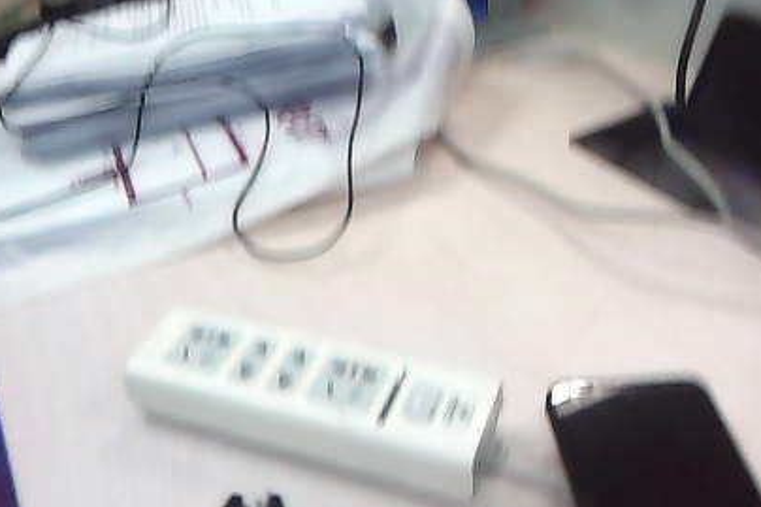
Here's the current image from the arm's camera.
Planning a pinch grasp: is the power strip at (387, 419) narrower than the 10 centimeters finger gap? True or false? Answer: True
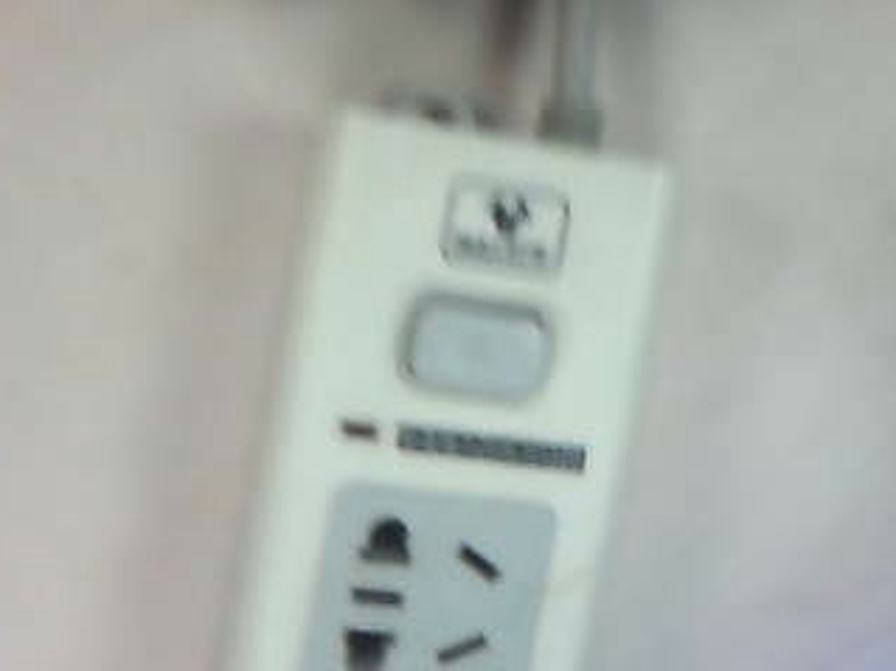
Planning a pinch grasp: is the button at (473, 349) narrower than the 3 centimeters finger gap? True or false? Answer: True
